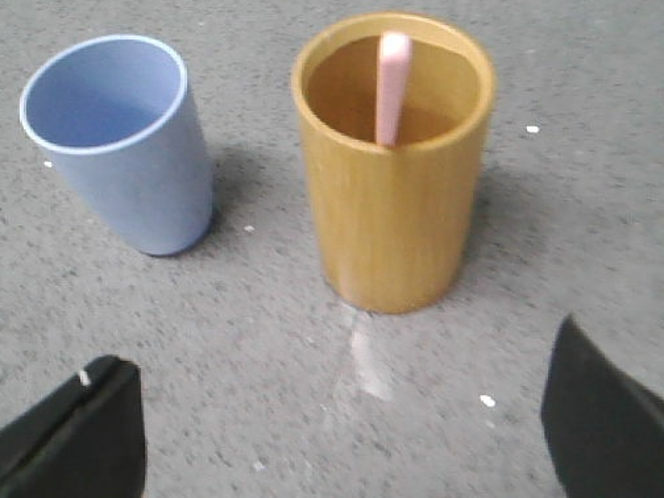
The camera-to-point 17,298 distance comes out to 36.8 cm.
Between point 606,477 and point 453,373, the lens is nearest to point 606,477.
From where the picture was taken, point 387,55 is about 18.9 cm away.
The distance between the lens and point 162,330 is 35.1 cm.
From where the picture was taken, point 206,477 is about 30.8 cm away.
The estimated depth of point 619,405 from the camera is 9.1 cm.
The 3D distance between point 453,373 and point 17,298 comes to 24.3 cm.
